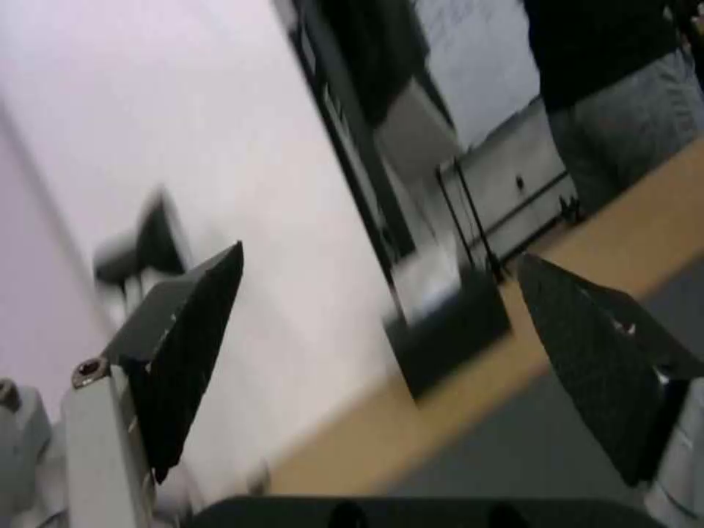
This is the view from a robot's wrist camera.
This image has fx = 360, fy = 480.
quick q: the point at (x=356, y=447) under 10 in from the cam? Nope
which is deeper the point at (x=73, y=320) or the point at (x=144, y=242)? point at (x=73, y=320)
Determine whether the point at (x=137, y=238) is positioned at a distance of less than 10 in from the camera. Nope
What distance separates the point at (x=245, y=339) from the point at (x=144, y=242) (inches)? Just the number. 10.3
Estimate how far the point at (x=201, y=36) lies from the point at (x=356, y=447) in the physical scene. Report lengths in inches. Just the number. 25.5
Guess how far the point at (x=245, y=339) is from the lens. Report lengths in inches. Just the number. 29.1
